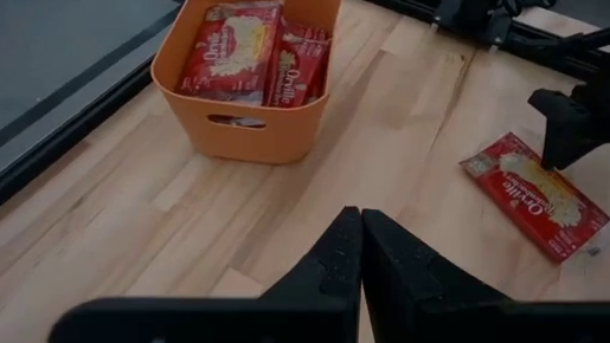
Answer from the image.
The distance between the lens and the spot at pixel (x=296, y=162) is 49.1 cm.
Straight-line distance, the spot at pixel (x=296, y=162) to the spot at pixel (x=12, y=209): 31.5 cm.
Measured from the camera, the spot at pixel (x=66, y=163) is 47.1 cm away.
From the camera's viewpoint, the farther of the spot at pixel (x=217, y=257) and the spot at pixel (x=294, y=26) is the spot at pixel (x=294, y=26).
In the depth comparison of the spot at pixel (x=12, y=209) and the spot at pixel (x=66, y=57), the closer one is the spot at pixel (x=12, y=209).
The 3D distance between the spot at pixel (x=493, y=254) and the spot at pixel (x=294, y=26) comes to 41.5 cm.
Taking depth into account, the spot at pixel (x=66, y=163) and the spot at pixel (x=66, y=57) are 184.7 cm apart.
